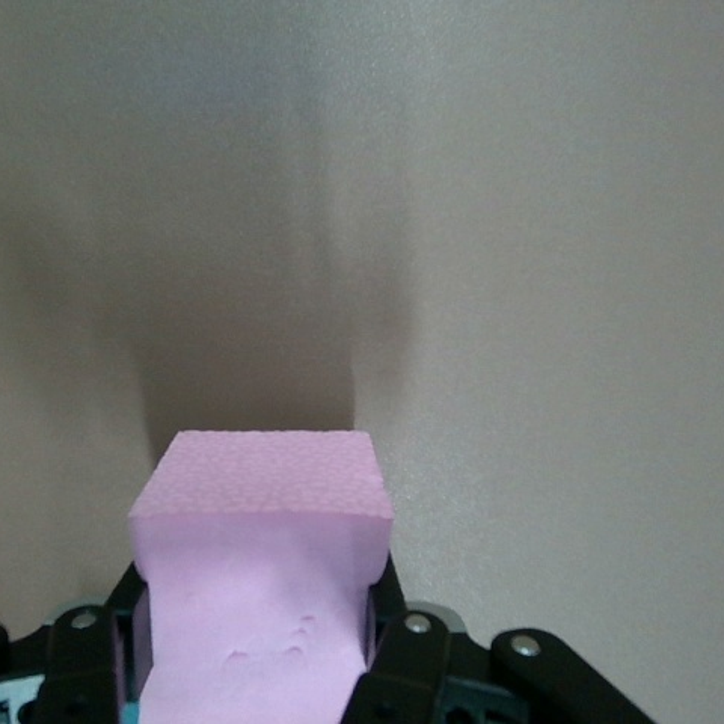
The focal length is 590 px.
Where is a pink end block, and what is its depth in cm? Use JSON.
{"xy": [260, 528], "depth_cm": 13.1}
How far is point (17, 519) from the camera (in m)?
0.21
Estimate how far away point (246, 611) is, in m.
0.14
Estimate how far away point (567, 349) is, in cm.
19.5
